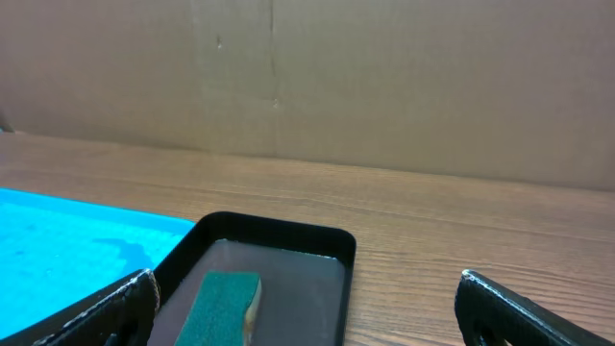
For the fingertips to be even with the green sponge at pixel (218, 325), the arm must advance 11 centimetres.
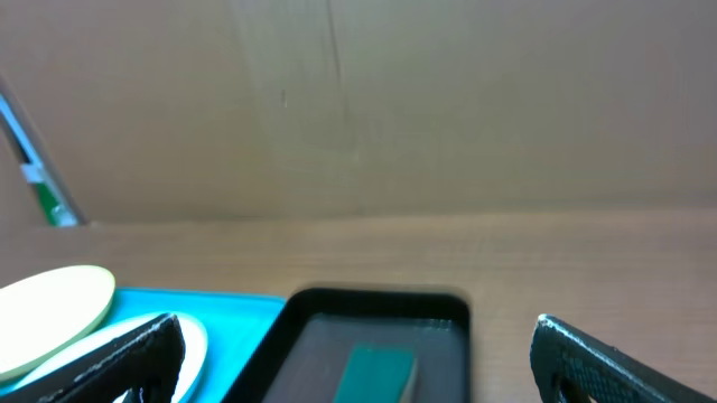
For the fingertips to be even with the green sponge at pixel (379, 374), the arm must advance 13 centimetres.
